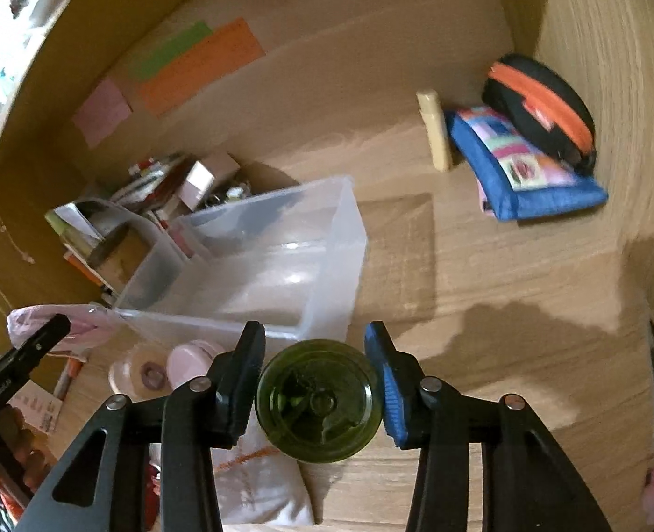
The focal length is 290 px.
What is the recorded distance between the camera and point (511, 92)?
0.639 feet

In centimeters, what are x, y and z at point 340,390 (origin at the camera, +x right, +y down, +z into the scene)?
(0.5, 4.1, 8.9)

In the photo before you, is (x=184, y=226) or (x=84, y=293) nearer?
(x=184, y=226)

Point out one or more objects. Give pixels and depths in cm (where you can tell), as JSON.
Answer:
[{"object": "round pink case", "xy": [193, 357], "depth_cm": 19.7}, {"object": "white cloth pouch", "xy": [261, 485], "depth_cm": 13.6}, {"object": "green glass bottle", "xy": [319, 407]}]

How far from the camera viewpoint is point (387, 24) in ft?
0.811

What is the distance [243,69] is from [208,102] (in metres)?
0.073

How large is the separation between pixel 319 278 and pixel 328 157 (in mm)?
268

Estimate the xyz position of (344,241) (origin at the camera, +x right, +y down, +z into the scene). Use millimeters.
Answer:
(13, -19, 227)

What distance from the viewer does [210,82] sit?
1.032 feet

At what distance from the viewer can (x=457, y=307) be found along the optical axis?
0.689 ft

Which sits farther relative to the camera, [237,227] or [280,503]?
[237,227]

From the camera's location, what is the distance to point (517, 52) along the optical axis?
228 mm

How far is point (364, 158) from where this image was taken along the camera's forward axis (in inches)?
15.27

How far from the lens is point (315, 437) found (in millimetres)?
83

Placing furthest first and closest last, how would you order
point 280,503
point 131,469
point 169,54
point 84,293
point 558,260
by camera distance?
point 84,293 → point 169,54 → point 558,260 → point 280,503 → point 131,469

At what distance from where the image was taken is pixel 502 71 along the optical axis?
0.666ft

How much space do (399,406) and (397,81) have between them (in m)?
0.360

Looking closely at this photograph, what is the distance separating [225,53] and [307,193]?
23.4 centimetres
